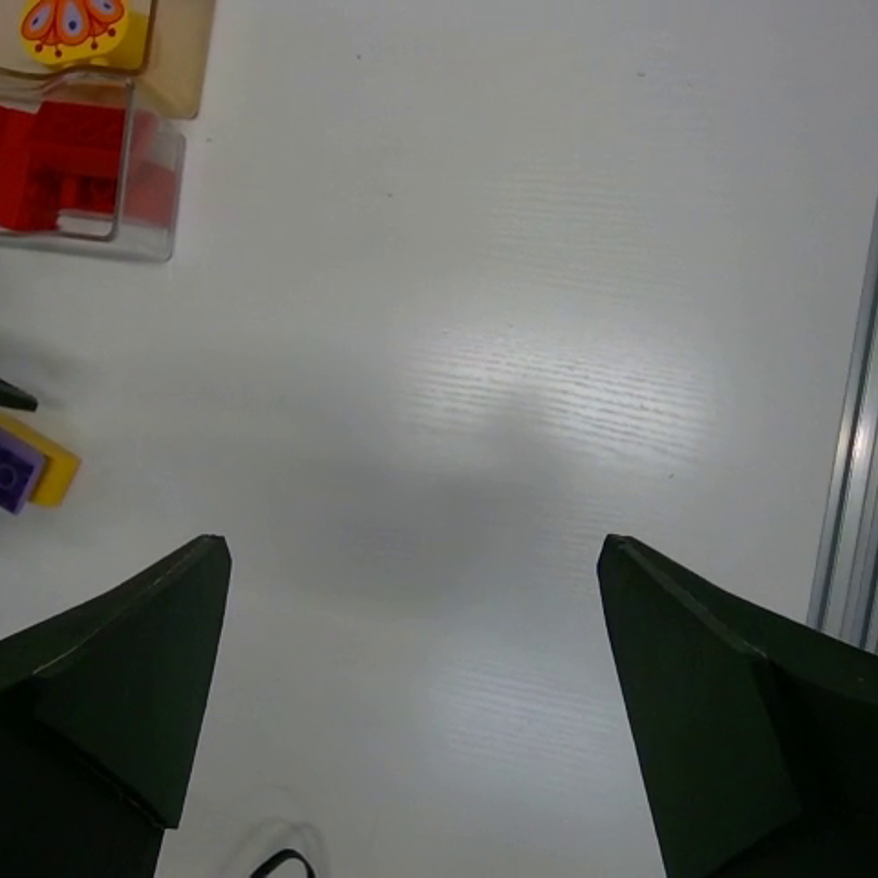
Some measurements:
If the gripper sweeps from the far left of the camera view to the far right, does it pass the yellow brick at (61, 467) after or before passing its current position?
before
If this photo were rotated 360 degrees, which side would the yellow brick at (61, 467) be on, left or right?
left
